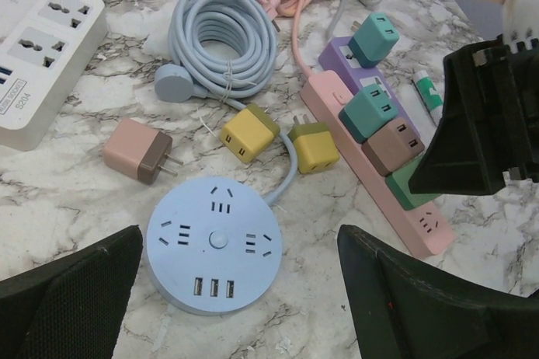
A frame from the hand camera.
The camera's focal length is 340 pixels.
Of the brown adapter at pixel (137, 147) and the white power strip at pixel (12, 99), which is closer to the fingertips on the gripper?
The brown adapter
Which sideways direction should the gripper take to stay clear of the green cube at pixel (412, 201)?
Left
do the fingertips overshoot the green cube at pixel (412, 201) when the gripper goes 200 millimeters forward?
Yes
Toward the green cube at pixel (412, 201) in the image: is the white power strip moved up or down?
Down
